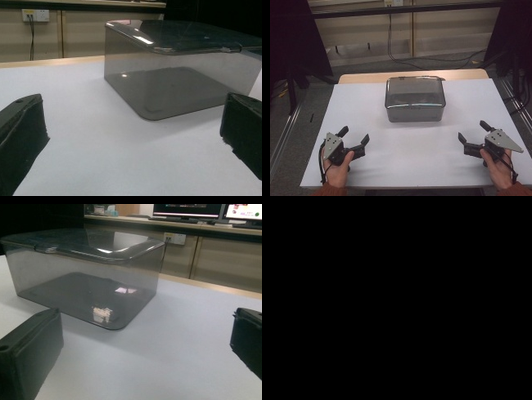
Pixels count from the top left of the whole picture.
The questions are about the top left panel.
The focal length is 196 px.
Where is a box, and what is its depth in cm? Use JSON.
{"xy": [178, 66], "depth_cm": 23.4}
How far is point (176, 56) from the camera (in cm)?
22.5
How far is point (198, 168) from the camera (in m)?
0.199
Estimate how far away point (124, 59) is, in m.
0.288
